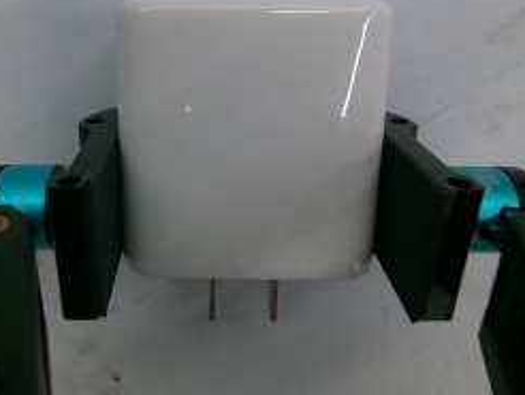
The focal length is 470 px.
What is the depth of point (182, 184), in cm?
7.2
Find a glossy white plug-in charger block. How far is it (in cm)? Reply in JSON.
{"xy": [252, 75], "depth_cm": 6.8}
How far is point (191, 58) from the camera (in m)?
0.068
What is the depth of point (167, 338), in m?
0.116
